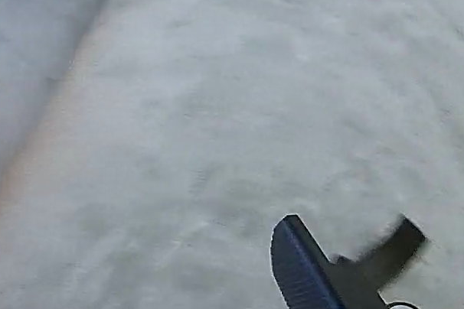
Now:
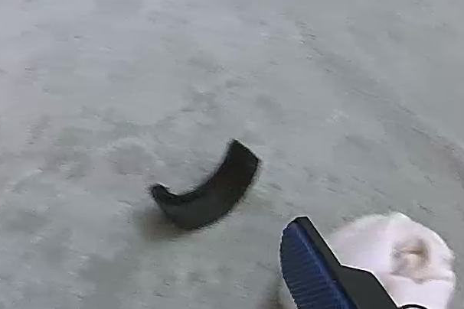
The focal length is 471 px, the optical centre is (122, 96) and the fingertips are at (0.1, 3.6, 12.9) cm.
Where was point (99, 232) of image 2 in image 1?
[273, 297]
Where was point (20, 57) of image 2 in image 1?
[173, 89]
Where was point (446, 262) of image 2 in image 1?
out of view
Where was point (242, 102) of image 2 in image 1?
[391, 171]
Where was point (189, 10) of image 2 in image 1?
[335, 63]
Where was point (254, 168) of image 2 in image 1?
[417, 245]
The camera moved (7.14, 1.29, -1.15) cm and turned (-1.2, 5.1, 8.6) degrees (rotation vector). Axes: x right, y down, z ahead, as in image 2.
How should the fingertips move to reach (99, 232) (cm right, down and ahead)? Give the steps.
In image 1: (273, 297)
Lens distortion: too large to triangulate
Depth ≈ 20.2 cm
Right of the camera ≈ -1.0 cm
Down from the camera ≈ 6.0 cm
From the fingertips = (right, down, depth) − fingertips = (-1.0, 6.0, 20.2) − (0.1, 3.6, 12.9) = (-1.1, 2.4, 7.3) cm
Would closing now pinch that exact spot? no
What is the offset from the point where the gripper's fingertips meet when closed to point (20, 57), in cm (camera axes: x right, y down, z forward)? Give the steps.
In image 1: (173, 89)
Lens distortion: small
With the camera's turn undone = (173, 89) rotated by (1.2, -5.1, -8.6) degrees = (129, 75)
Parallax in x = 129 − 20 = 109 px
Pixels from centre = 129 − 122 = 7 px
Depth = (focal length × move right − pixels from centre × move ahead) ÷ parallax = (471 × 7.14 − 7 × (-1.15)) ÷ 109 = (3362.94 − (-8.05)) ÷ 109 = 3370.99 ÷ 109 = 30.9 cm
Right of the camera = (x − centre x) × depth ÷ focal length = (20 − 122) × 30.9 ÷ 471 = -6.7 cm
Down from the camera = (y − centre y) × depth ÷ focal length = (57 − 96) × 30.9 ÷ 471 = -2.6 cm
From the fingertips = (right, down, depth) − fingertips = (-6.7, -2.6, 30.9) − (0.1, 3.6, 12.9) = (-6.8, -6.2, 18.0) cm
Would closing now pinch that exact spot? no
